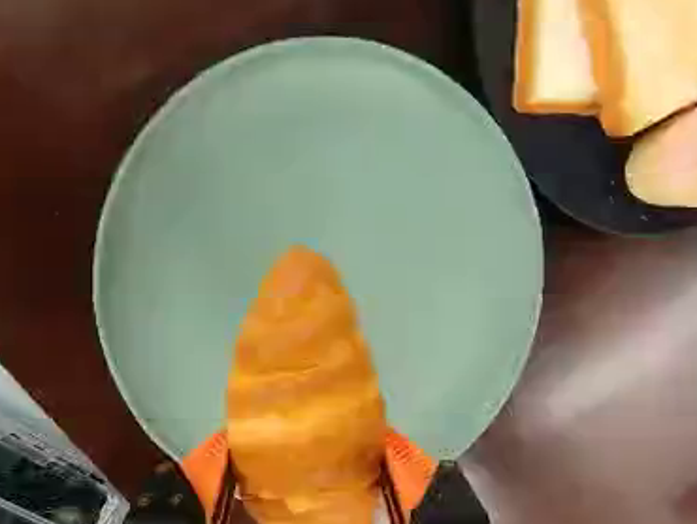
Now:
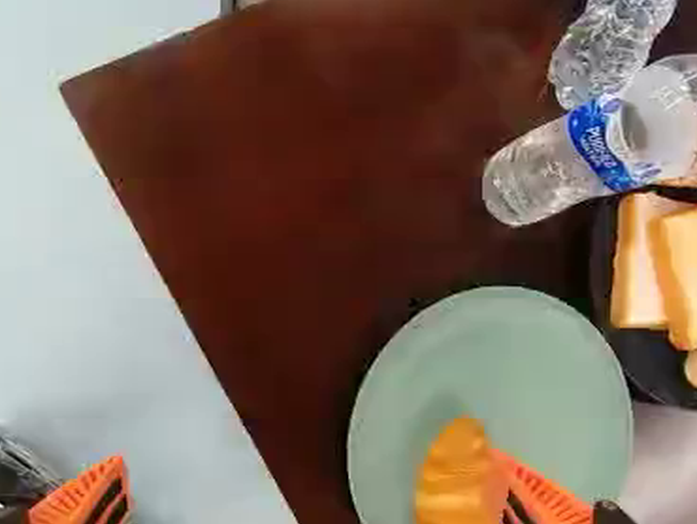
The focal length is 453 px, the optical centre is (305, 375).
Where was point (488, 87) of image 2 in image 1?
out of view
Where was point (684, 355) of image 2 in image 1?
[624, 148]
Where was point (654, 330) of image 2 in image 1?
[581, 115]
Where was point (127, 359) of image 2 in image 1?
hidden
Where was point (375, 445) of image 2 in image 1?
[151, 313]
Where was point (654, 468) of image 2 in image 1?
[581, 324]
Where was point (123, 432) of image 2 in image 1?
hidden
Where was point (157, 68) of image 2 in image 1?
out of view
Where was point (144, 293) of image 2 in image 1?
hidden
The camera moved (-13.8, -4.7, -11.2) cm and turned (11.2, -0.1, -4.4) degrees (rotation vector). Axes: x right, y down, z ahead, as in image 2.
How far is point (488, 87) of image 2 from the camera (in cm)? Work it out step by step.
Match in image 1: out of view, so can't triangulate
Estimated depth: about 37.1 cm
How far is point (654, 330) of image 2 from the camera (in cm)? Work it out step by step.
Match in image 1: (581, 115)
Lens distortion: small
Without the rotation = (581, 115) rotated by (-11.2, 0.1, 4.4) degrees = (574, 241)
Disparity in y = 241 - 330 = -89 px
Pixels from centre = 241 - 375 = -134 px
Depth = (focal length * move down - pixels from centre * move ahead) / disparity = (453 * (-4.7) - (-134) * (-11.2)) / (-89) = (-2129.1 - 1500.8) / (-89) = -3629.9 / (-89) = 40.8 cm
